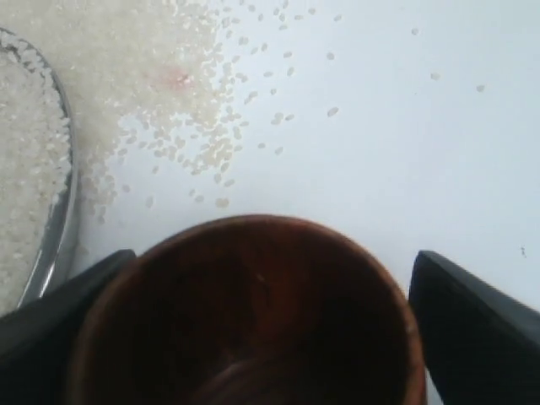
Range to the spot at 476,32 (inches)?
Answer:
7.3
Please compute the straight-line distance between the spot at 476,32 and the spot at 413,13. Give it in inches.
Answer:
1.1
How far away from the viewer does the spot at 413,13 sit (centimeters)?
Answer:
19.6
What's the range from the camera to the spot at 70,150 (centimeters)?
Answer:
15.5
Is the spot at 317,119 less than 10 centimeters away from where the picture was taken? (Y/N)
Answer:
N
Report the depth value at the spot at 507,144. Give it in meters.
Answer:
0.163
